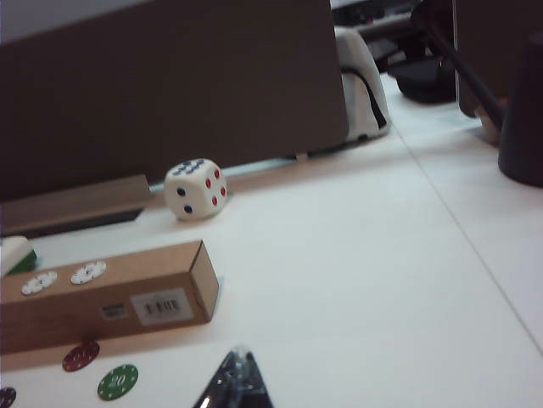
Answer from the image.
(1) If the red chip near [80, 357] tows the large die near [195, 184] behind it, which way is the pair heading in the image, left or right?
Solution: Left
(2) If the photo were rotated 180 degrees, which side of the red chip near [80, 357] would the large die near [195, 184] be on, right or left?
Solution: Left
